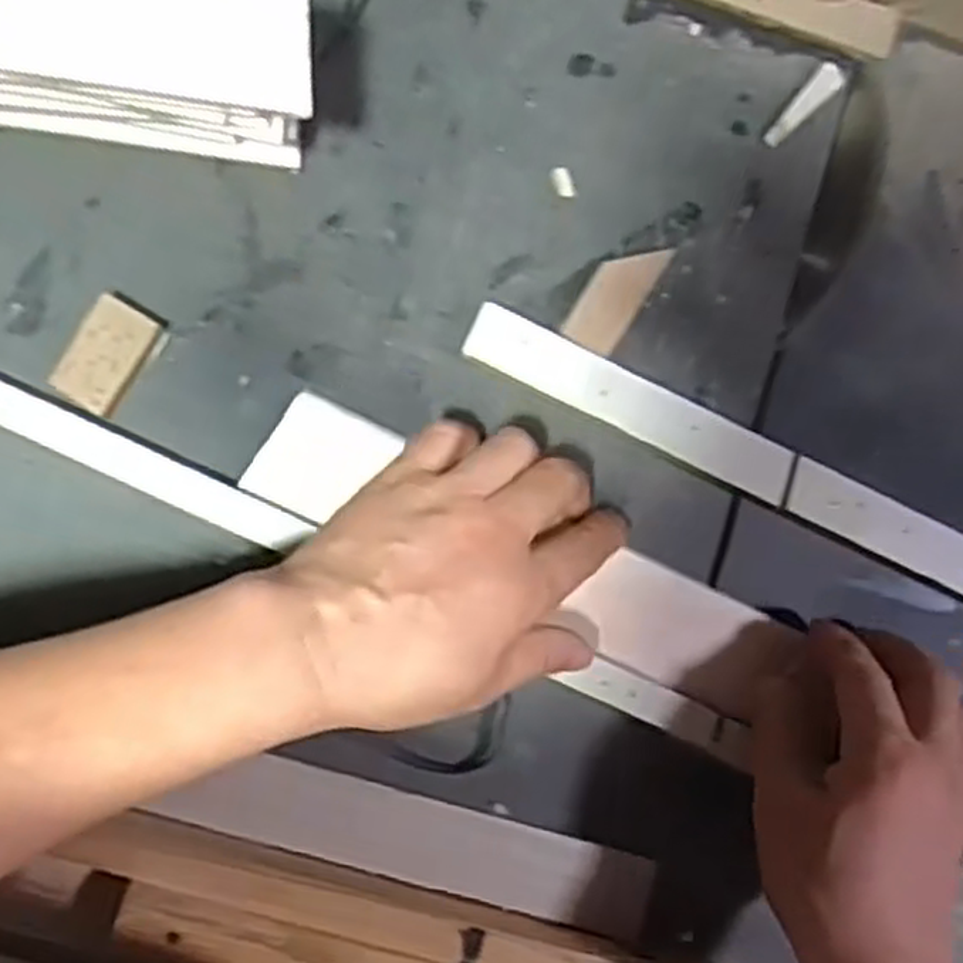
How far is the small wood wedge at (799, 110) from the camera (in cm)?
50.0
